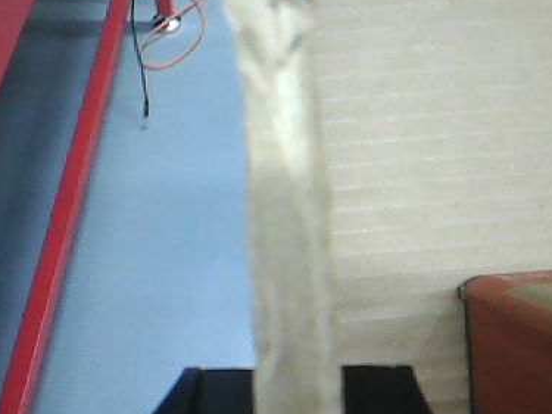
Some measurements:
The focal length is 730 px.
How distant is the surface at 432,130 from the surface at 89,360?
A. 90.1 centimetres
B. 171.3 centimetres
A.

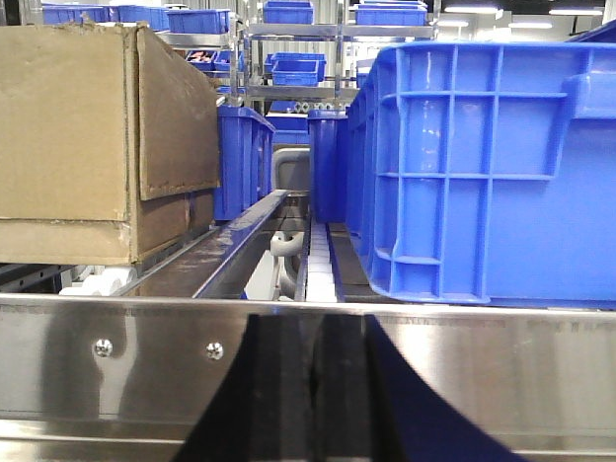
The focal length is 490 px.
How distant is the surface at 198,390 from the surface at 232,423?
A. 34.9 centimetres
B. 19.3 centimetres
B.

